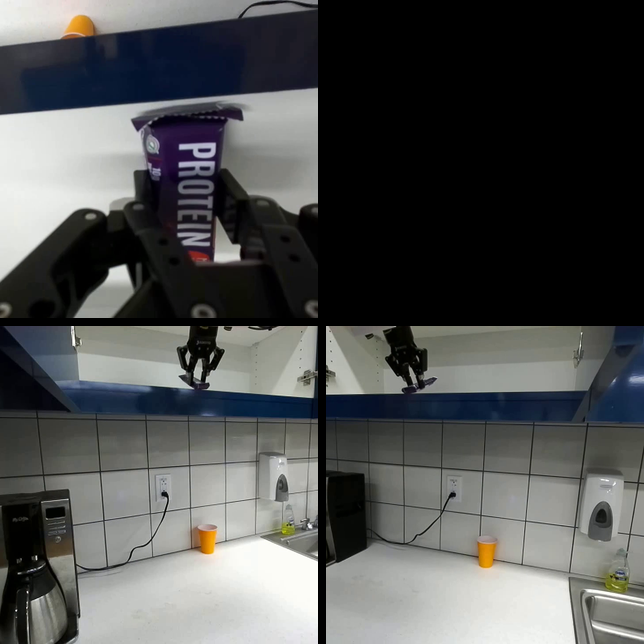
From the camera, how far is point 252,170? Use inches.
7.7 inches

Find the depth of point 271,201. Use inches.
5.3 inches

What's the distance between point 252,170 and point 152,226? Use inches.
4.1 inches

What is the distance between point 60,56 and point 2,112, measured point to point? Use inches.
2.2 inches

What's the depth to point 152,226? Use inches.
4.3 inches

